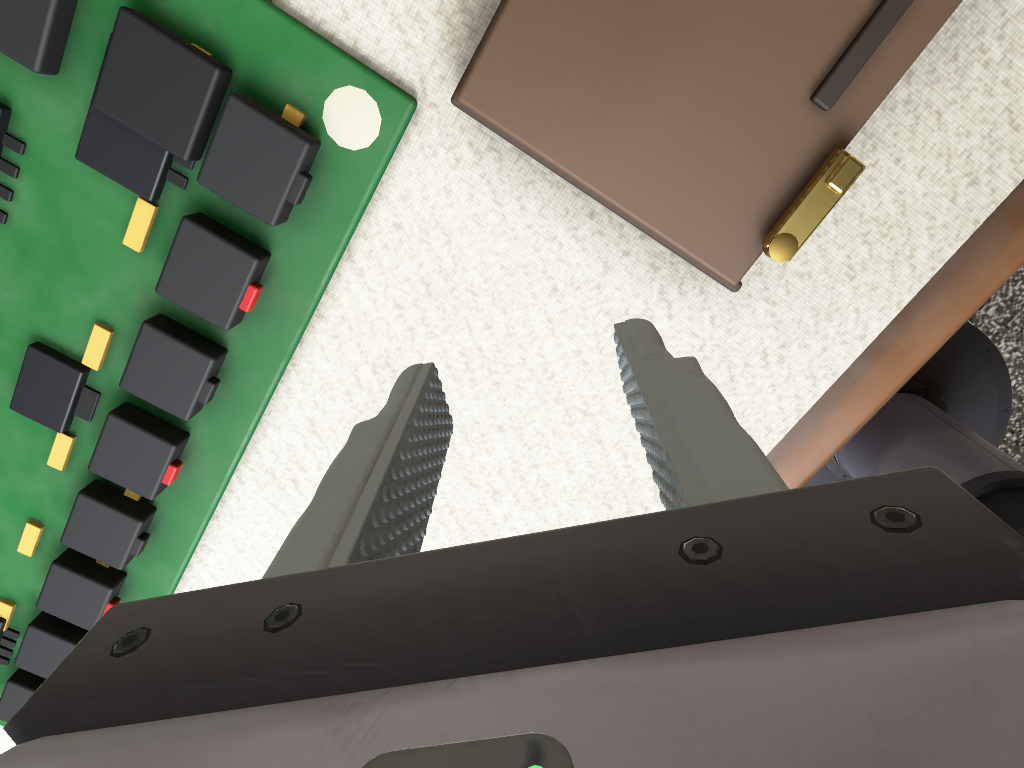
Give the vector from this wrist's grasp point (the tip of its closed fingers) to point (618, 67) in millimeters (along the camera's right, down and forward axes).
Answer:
(49, -161, 118)

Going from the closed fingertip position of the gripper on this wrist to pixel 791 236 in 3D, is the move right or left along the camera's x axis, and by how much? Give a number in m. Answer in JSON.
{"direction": "right", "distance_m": 0.147}

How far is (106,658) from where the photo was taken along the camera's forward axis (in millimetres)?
73

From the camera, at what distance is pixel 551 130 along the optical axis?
0.32m

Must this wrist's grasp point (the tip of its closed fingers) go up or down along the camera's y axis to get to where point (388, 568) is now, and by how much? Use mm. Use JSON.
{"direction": "down", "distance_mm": 26}

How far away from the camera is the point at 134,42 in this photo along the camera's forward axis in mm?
329

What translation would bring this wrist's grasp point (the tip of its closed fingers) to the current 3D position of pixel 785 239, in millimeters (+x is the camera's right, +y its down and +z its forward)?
(144, -77, 137)

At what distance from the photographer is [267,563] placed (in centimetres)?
50.6

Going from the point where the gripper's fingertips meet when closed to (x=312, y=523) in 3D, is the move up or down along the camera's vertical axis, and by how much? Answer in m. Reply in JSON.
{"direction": "down", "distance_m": 0.028}

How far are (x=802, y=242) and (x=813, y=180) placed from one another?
0.03m

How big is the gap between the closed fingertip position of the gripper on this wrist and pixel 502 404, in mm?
254

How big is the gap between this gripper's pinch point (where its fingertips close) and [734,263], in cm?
21.1

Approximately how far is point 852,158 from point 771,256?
6.0 centimetres

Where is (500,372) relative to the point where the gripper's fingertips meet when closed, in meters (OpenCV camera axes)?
(-0.014, -0.006, 0.243)

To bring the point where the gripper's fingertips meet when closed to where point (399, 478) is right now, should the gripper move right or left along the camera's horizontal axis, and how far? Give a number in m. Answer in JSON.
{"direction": "left", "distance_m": 0.031}

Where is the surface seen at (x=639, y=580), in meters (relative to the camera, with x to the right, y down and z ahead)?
(0.014, 0.021, 0.064)

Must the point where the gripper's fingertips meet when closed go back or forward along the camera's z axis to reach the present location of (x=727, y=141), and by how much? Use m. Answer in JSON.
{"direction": "forward", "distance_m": 0.131}

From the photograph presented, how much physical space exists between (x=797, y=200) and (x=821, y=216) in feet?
0.05

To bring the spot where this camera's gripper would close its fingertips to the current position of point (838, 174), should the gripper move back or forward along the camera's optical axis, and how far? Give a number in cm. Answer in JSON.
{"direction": "forward", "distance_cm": 12.0}

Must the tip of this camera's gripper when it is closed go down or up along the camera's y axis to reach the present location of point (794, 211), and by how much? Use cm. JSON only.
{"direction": "up", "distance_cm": 9.1}
